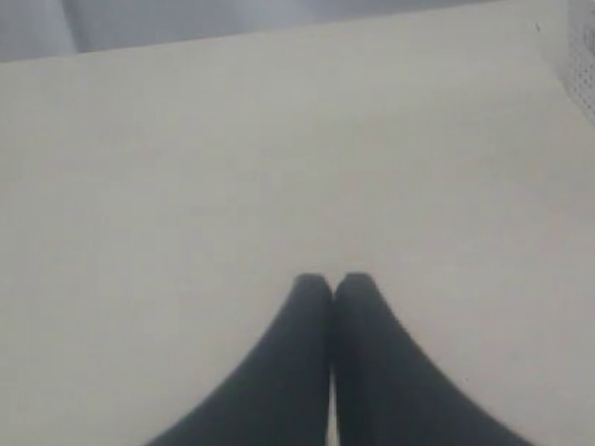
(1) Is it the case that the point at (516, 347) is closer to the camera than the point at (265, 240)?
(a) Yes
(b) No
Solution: (a)
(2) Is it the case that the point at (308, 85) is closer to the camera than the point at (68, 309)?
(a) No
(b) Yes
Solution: (a)
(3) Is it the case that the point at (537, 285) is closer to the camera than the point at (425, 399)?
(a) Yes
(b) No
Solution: (b)
